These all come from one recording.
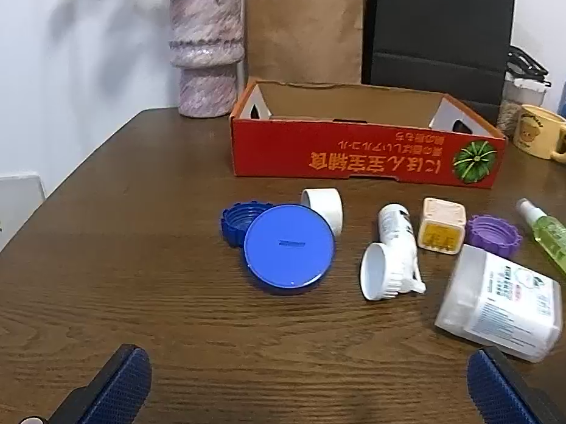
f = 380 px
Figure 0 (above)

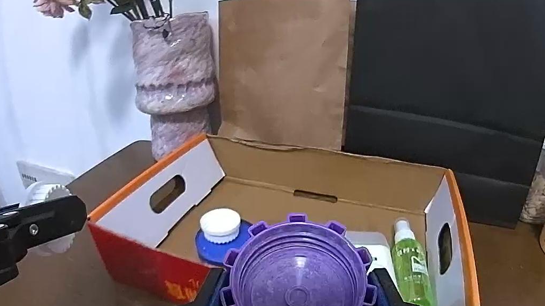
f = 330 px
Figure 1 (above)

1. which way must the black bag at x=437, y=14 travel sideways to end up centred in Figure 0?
Left
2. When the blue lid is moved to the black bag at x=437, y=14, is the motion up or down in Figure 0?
Up
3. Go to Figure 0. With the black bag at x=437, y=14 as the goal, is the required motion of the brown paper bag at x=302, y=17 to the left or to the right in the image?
Right
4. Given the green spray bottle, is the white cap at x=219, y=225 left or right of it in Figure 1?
Left
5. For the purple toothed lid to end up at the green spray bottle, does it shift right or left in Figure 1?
Right
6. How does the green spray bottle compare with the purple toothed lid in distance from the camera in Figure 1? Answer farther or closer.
Farther
